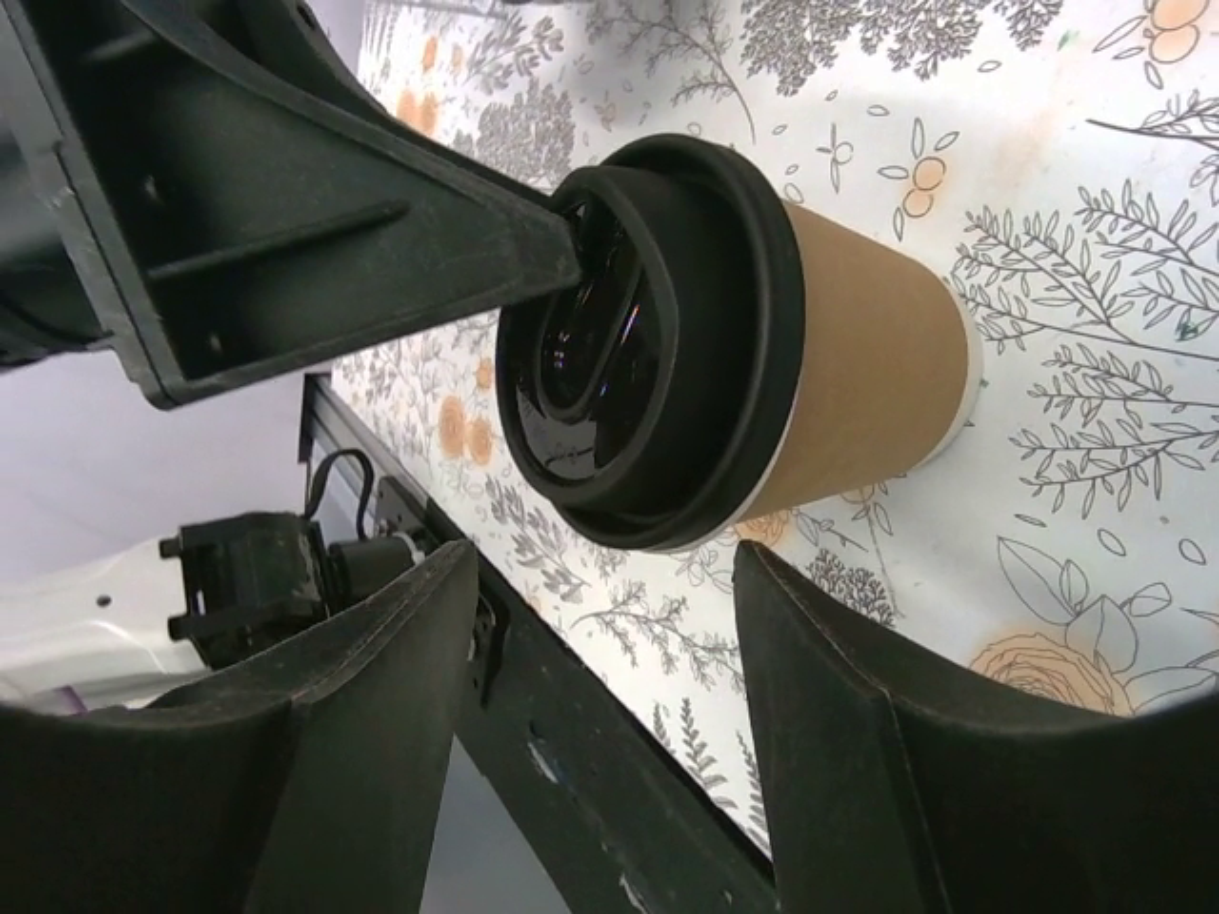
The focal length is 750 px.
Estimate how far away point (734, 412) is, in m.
0.140
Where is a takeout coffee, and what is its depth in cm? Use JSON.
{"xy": [747, 362], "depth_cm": 13.6}
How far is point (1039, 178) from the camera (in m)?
0.184
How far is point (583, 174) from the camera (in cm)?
14.9
